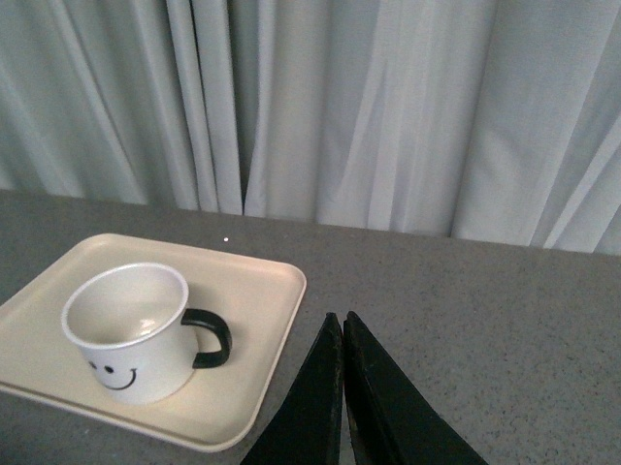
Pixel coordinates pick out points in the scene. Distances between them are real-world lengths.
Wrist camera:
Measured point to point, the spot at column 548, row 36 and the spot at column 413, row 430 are 17 inches apart.
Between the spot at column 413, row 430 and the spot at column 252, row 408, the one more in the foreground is the spot at column 413, row 430.
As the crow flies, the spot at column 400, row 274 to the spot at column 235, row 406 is 10 inches.
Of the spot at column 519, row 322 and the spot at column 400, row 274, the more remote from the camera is the spot at column 400, row 274.
